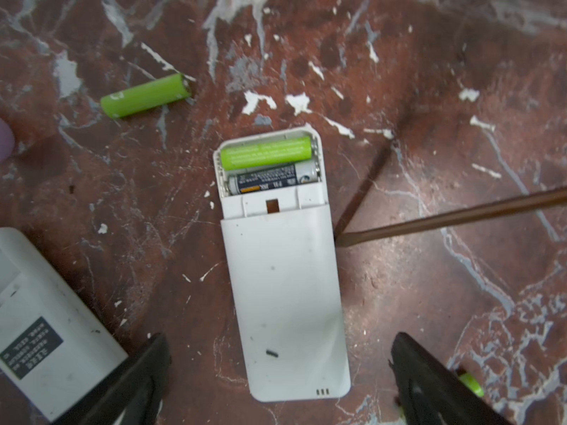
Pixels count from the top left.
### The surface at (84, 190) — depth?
5.2 in

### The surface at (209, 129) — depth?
4.9 in

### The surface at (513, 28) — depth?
4.4 in

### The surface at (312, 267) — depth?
4.5 in

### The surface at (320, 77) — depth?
4.7 in

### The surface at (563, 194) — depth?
4.7 in

